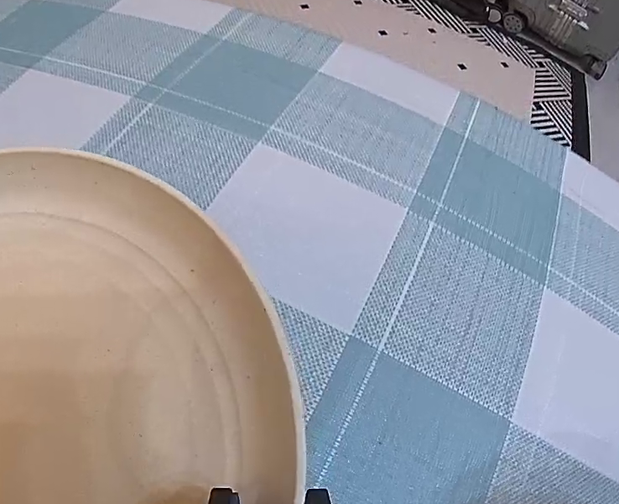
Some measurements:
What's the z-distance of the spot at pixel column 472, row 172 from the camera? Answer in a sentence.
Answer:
Relative to the camera, the spot at pixel column 472, row 172 sits at a depth of 26.4 centimetres.
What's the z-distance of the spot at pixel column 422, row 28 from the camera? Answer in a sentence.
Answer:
Relative to the camera, the spot at pixel column 422, row 28 sits at a depth of 125.0 centimetres.
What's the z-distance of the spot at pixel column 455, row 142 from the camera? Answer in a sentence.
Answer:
Relative to the camera, the spot at pixel column 455, row 142 sits at a depth of 27.5 centimetres.
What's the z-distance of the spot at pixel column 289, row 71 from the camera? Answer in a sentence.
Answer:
Relative to the camera, the spot at pixel column 289, row 71 sits at a depth of 28.5 centimetres.
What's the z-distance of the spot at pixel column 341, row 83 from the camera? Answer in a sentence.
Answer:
Relative to the camera, the spot at pixel column 341, row 83 sits at a depth of 28.6 centimetres.
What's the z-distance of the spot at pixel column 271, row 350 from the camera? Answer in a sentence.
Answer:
Relative to the camera, the spot at pixel column 271, row 350 sits at a depth of 13.5 centimetres.
